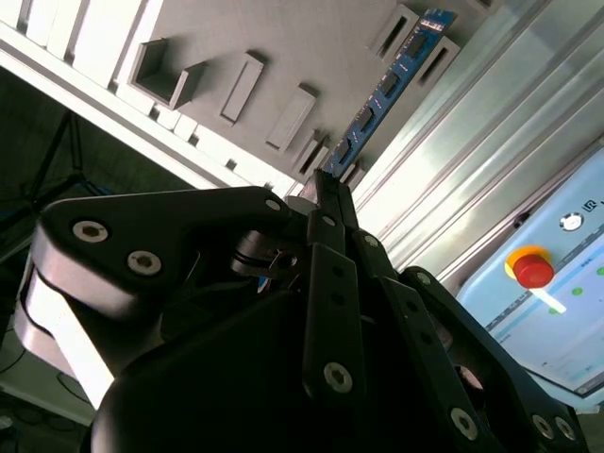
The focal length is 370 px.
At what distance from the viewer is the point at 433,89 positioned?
0.966 ft

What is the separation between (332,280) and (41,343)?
6.9 cm

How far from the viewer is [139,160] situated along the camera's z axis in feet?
4.034

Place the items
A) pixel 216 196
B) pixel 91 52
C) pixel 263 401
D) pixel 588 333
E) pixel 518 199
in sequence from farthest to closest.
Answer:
pixel 588 333 → pixel 518 199 → pixel 91 52 → pixel 216 196 → pixel 263 401

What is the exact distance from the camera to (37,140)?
4.055 ft

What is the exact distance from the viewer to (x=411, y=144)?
1.044 feet

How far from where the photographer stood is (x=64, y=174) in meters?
1.235

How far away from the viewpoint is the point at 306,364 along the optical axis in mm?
66

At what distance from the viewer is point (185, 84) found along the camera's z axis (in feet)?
0.889

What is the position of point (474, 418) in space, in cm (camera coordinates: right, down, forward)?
(3.3, 3.7, 7.0)

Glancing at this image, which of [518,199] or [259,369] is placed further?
[518,199]

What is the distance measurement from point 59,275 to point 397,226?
0.322m

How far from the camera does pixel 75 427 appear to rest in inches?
80.78

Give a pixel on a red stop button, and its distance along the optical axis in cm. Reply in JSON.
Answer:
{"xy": [532, 268], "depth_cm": 30.8}

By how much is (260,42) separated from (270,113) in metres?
0.054

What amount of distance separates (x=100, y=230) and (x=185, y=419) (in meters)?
0.040

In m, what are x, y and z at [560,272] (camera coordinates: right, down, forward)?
(0.233, 0.043, 0.332)

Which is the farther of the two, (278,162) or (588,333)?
(588,333)
